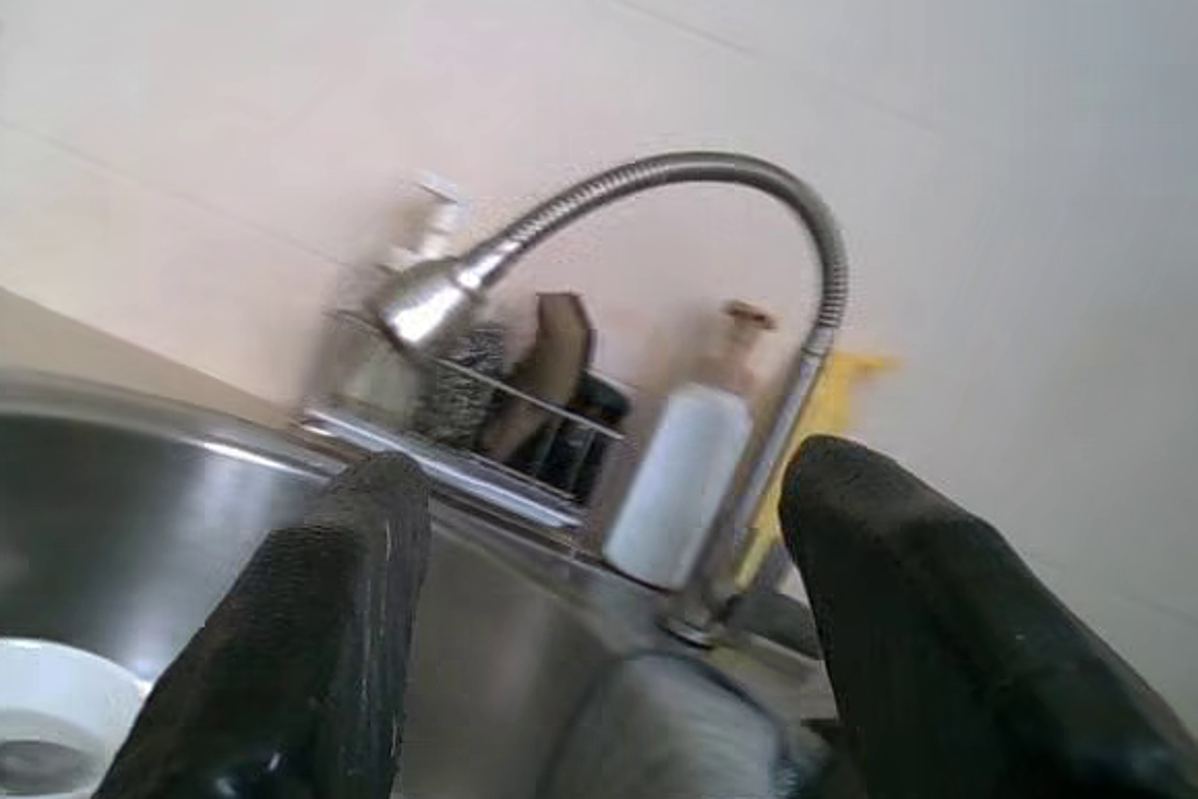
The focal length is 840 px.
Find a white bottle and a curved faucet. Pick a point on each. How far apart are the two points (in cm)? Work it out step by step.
White bottle: at (685, 475), depth ≈ 54.1 cm
Curved faucet: at (433, 299), depth ≈ 35.5 cm
Gap across the image ≈ 16.5 cm
Depth gap = 54.1 − 35.5 = 18.6 cm
Total distance = √(gap across the image² + depth gap²) = √(16.5² + 18.6²) = 24.9 cm
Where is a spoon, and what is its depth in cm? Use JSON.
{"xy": [13, 764], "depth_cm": 38.4}
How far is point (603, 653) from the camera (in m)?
0.444
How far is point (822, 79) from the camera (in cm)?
56.0
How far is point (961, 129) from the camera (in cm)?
55.6
